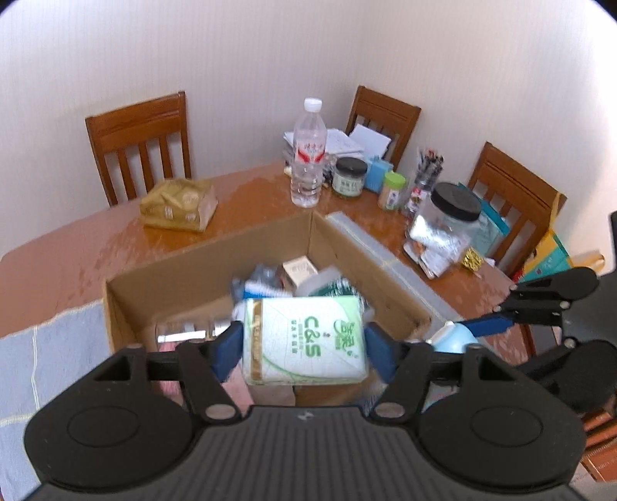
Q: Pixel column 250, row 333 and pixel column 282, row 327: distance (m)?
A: 0.016 m
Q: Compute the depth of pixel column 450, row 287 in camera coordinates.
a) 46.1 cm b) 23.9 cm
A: a
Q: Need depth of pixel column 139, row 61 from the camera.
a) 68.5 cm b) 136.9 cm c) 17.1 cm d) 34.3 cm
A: a
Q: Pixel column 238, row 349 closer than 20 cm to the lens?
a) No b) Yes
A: b
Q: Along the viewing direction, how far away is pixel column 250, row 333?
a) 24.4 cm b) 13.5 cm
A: b
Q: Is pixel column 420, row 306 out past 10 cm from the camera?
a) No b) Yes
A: b
